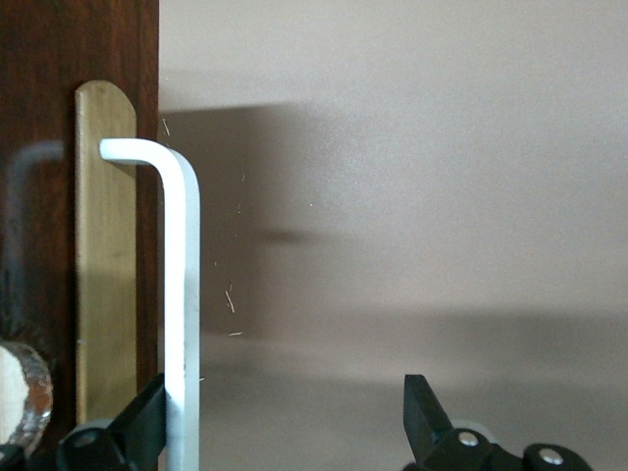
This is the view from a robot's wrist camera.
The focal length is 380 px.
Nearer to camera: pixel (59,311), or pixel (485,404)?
Pixel (59,311).
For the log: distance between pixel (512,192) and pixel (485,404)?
0.141 m.
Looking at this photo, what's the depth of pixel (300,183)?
0.272 m.
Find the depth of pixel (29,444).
0.117 m.
